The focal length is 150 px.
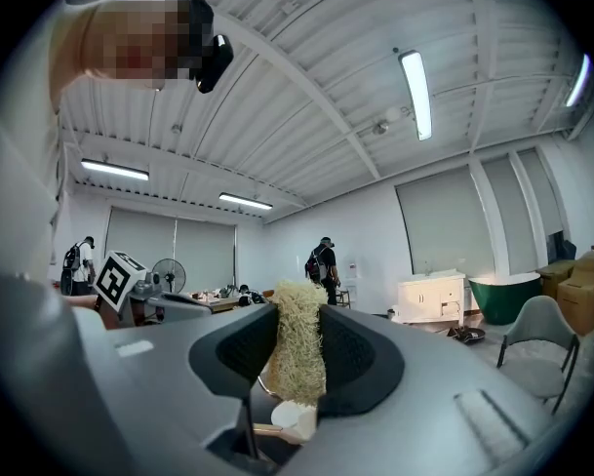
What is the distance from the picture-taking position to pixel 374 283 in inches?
102.89

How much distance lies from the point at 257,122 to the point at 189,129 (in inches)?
33.74

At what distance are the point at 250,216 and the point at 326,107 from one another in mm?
4068

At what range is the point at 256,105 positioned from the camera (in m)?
1.209

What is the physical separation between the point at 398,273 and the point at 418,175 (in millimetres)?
1879

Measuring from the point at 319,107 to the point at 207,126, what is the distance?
1337 millimetres

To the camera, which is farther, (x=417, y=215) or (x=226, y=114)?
(x=417, y=215)

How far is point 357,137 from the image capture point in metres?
1.625

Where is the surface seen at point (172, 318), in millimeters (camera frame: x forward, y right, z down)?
(157, -175, 114)

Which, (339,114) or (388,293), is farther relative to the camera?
(388,293)

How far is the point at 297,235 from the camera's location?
400.0 centimetres

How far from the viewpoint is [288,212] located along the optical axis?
4152 mm

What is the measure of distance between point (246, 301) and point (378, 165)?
3706 millimetres

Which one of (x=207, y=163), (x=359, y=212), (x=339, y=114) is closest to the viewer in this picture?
(x=339, y=114)

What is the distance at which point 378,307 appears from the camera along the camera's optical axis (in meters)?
2.503

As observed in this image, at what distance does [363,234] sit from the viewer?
111.72 inches

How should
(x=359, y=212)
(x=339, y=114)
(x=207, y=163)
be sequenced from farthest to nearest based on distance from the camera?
(x=359, y=212) > (x=207, y=163) > (x=339, y=114)

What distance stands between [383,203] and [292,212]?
92.36 inches

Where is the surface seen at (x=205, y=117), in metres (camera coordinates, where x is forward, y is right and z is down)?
(1.216, -1.051, -1.355)

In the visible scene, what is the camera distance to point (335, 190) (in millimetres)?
3142

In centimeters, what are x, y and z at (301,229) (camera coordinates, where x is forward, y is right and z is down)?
(392.9, 13.1, -22.3)

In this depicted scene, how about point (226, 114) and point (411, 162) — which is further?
point (411, 162)

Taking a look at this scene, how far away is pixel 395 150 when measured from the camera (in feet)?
6.282
